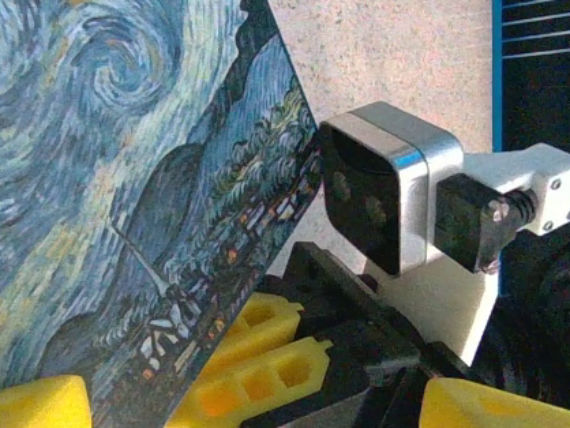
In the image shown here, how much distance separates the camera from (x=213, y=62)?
122 millimetres

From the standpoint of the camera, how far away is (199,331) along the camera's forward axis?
12.6 cm

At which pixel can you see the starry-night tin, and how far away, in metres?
(17,128), 0.085 metres

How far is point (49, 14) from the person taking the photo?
0.088m

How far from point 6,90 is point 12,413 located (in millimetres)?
50

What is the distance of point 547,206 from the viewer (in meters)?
0.149

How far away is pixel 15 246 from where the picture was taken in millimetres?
86

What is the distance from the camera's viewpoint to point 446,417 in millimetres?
85

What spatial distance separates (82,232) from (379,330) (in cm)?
10.5

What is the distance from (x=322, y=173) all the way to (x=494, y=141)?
0.503m

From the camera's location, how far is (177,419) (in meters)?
0.142

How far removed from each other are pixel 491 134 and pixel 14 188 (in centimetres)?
56.4

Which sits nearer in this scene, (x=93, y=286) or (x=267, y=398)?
(x=93, y=286)

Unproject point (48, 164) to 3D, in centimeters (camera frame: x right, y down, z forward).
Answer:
(-4.2, -0.9, 9.0)

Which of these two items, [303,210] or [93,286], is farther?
[303,210]

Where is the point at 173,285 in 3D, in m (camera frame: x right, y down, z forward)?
(-0.025, 0.016, 0.117)

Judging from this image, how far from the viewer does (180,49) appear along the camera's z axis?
0.374 feet

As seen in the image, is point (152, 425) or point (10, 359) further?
point (152, 425)
